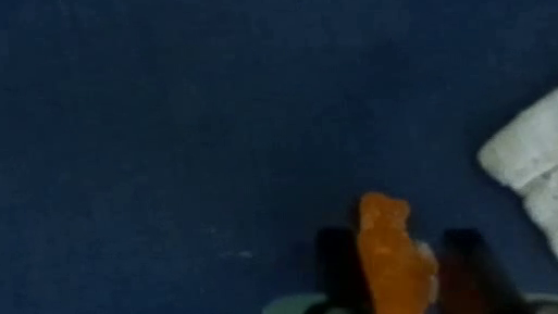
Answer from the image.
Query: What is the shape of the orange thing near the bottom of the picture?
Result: Lumpy and upright, with a narrower rounded top
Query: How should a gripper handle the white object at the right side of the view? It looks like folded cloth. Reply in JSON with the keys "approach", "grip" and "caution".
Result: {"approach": "come down slowly over an edge or fold", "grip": "pinch a fold gently between the fingers", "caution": "it is partly out of view, so move the camera to see all of it first"}
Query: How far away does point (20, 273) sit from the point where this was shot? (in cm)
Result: 18.9 cm.
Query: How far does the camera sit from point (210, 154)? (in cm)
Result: 18.2 cm.
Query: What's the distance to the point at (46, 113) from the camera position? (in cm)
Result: 18.3 cm.
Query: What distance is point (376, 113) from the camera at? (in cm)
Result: 17.9 cm.
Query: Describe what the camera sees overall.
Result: A plain dark blue surface fills most of the view. A blurry orange object is near the bottom, close to some dark shapes that may be parts of the gripper. A white object that looks like folded cloth is partly visible at the right edge.
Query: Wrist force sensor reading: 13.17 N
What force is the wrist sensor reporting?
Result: 13.17 N
